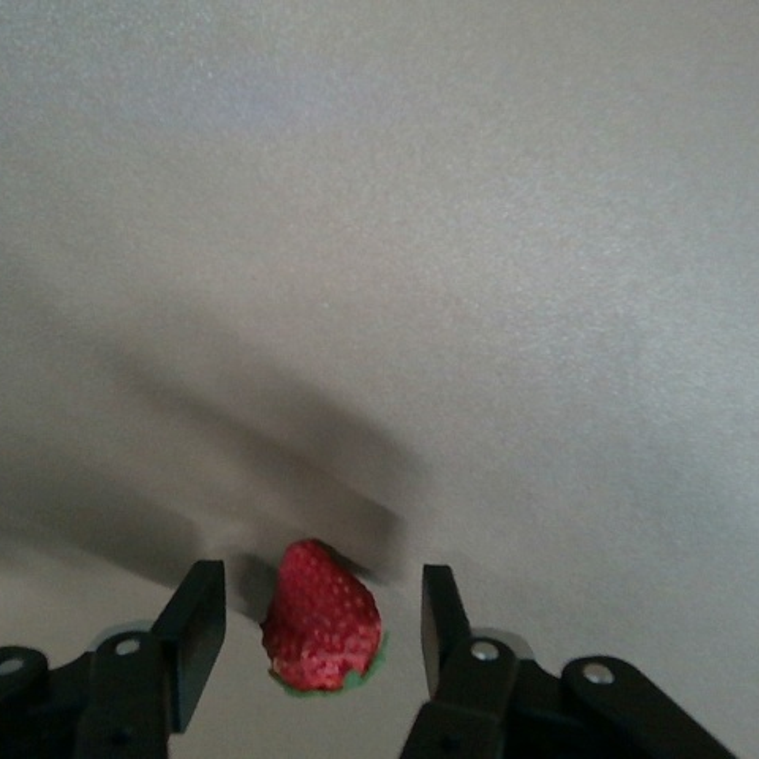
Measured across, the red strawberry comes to 29 millimeters.
